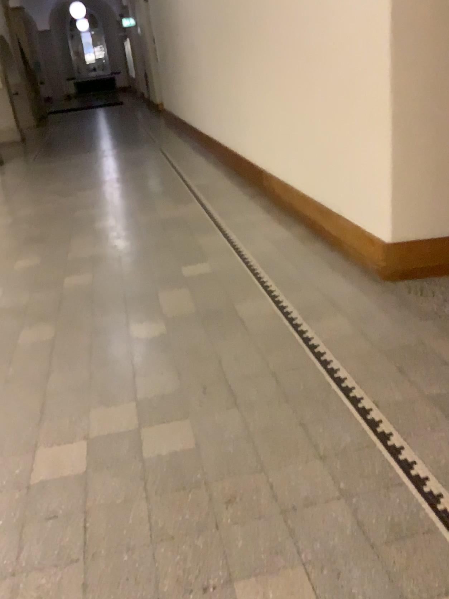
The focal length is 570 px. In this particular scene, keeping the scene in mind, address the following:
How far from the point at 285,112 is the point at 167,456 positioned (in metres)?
3.29

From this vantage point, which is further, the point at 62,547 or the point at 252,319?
the point at 252,319

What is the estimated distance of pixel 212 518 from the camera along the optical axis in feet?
5.83

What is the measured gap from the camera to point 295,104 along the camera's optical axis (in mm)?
4301

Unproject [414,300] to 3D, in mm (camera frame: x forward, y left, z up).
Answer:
(3057, -1003, -6)

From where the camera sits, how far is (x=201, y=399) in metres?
2.40

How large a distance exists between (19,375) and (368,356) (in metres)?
1.64

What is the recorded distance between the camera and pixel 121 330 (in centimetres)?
311

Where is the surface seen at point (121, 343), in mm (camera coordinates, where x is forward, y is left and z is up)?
(2957, 533, -227)

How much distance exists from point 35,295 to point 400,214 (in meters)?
2.32

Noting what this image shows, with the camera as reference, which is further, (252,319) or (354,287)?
(354,287)

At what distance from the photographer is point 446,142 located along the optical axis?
3.04 metres

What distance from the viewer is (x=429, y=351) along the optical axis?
2.55 m

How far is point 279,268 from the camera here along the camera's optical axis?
3713 mm

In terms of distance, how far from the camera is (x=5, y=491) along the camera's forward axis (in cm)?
199

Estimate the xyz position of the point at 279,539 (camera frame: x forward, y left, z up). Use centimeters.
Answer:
(167, -16, -70)

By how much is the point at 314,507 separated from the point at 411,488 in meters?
0.31

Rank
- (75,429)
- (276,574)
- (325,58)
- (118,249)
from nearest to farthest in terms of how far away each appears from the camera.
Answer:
(276,574), (75,429), (325,58), (118,249)

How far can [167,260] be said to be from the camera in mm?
4094

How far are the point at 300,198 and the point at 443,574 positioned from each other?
11.2 ft

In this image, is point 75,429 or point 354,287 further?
point 354,287

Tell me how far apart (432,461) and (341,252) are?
217 cm

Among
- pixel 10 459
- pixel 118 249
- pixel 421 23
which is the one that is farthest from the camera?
pixel 118 249
